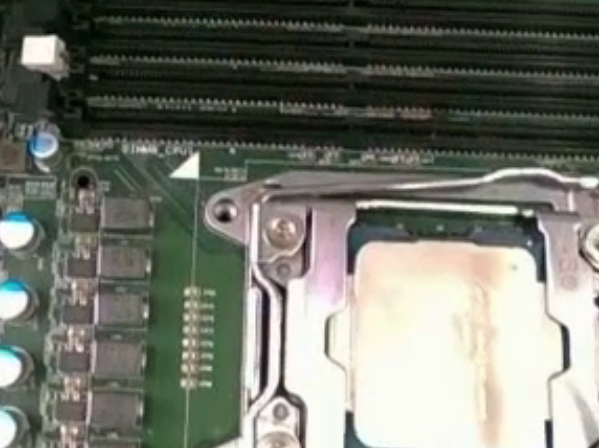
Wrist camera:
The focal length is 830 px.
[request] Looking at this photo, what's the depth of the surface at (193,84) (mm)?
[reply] 187
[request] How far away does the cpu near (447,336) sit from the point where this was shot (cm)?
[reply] 17.7
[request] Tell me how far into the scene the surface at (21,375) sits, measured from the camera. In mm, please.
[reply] 167
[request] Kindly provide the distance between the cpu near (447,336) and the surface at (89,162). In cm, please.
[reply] 8.6
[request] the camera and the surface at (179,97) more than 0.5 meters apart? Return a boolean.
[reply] False
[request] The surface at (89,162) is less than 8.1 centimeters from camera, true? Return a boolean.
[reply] False
